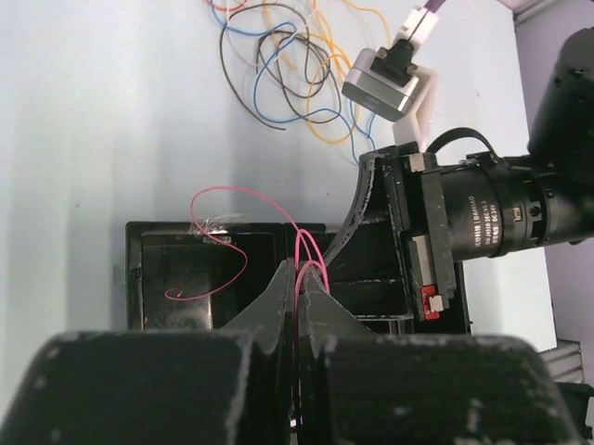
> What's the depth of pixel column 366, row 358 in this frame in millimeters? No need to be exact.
Roughly 33 millimeters.
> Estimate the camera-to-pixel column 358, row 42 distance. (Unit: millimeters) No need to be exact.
498 millimeters from the camera.
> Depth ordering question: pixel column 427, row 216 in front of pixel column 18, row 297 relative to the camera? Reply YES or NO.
YES.
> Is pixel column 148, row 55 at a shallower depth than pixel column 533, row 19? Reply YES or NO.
YES.
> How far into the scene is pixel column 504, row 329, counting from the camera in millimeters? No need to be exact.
Roughly 596 millimeters from the viewpoint.
